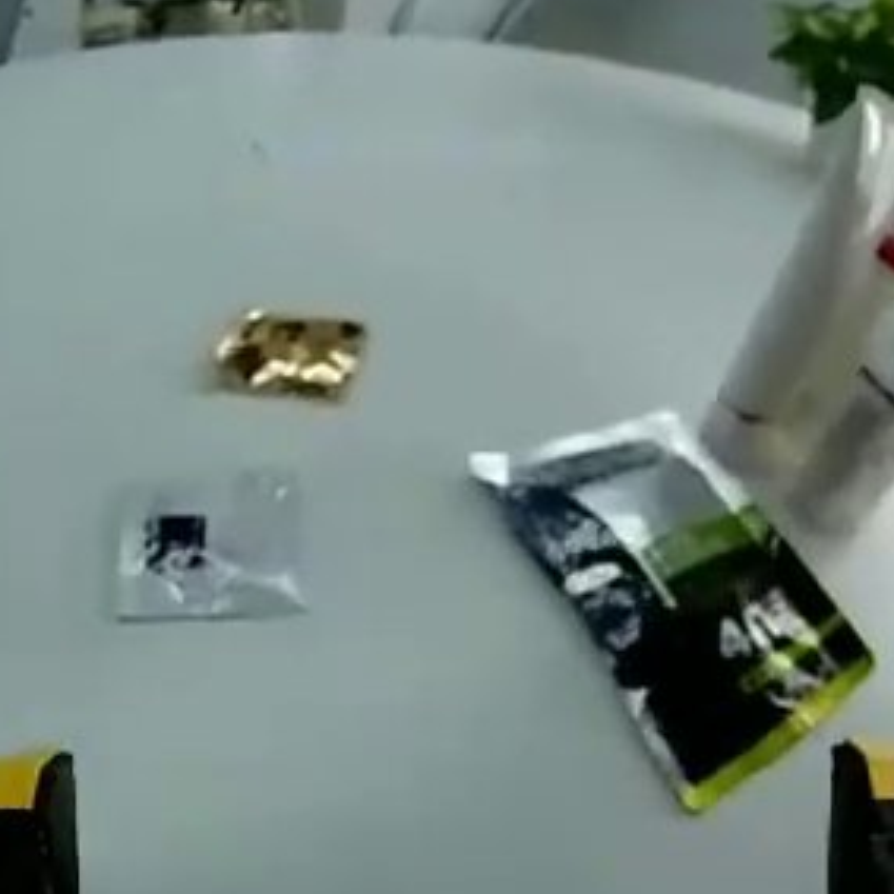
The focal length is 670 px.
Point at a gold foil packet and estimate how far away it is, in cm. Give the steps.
Position in the image: (276, 355)
Edge pixels: (219, 348), (358, 362)
Span in pixels = √((358 − 219)² + (362 − 348)²) = 140 px
True span ≈ 6.6 cm
Depth = focal length × true span / span in pixels = 670 × 6.6 / 140 = 31.6 cm
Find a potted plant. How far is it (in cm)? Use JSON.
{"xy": [886, 42], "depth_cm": 66.6}
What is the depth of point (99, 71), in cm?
64.6
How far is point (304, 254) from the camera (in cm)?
37.0
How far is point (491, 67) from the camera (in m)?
0.849
